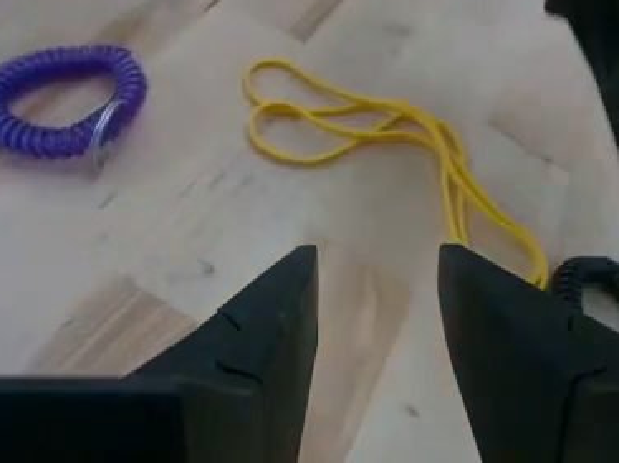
Query: With 4 centimetres more along my pointing direction, would I still be short of the black coil at (588, 272)? Reply YES or NO.
Result: YES.
Query: L/R offset to the purple coil at (55, 65) from the tips? Give it in centimetres. Roughly is fine.
Result: Left by 11 centimetres.
Query: How far must the jaws travel forward to reach the level of the purple coil at (55, 65)? Give it in centimetres. Roughly is fine.
Result: 9 centimetres.
Query: Should the hand be moved left or right to match up with the black coil at (588, 272)?
Result: Right.
